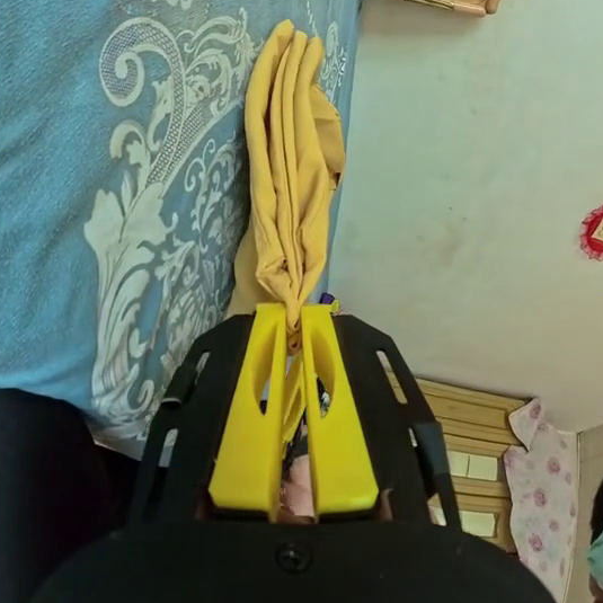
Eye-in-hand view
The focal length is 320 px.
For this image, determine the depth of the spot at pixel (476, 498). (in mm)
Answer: 2168 millimeters
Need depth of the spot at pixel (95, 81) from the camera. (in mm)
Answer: 133 millimeters
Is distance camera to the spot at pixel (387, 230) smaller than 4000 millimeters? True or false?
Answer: true
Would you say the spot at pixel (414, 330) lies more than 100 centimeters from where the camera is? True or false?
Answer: true
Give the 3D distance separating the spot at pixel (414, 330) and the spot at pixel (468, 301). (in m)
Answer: 0.513 meters
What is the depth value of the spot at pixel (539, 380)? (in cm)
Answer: 237.0 centimeters
